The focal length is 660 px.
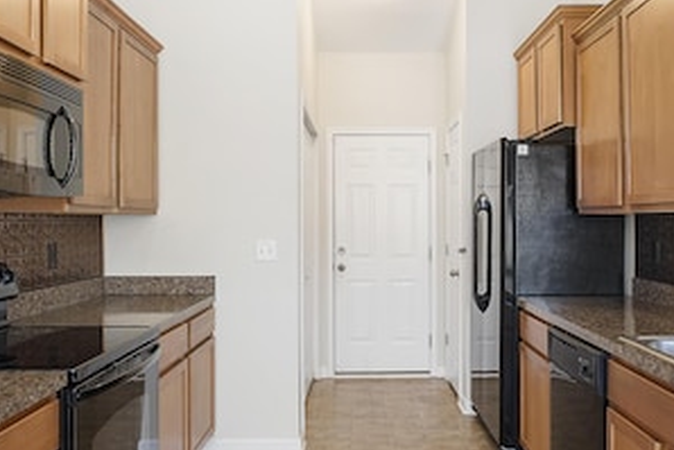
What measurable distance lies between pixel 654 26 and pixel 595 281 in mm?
1511

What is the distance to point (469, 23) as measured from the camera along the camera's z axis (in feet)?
14.1

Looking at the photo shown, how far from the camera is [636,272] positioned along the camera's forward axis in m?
3.33

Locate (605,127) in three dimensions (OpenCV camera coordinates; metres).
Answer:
(1.21, -0.44, 2.89)

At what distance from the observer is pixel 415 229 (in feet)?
18.5

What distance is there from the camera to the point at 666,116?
2310 millimetres

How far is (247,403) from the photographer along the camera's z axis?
3648 millimetres

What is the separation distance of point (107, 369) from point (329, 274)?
12.2 ft

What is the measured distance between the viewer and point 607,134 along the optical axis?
9.41 feet

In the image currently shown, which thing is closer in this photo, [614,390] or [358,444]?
[614,390]

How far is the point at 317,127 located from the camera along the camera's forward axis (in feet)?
18.2

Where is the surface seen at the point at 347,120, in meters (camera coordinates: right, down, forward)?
(0.11, -0.90, 5.71)

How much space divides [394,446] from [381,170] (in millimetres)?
2547

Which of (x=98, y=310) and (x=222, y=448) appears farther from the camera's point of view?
(x=222, y=448)

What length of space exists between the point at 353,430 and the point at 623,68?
265 centimetres

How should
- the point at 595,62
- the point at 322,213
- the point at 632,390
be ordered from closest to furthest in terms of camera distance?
the point at 632,390 < the point at 595,62 < the point at 322,213

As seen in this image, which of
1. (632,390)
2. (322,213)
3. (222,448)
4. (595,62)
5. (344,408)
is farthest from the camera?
(322,213)

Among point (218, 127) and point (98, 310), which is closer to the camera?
point (98, 310)

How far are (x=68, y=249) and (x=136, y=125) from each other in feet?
2.21

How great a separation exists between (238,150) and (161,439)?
1608 millimetres

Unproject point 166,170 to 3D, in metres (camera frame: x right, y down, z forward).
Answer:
(-0.91, -0.29, 3.66)

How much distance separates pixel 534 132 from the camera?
3.79m

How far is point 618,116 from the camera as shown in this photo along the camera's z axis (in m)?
2.74
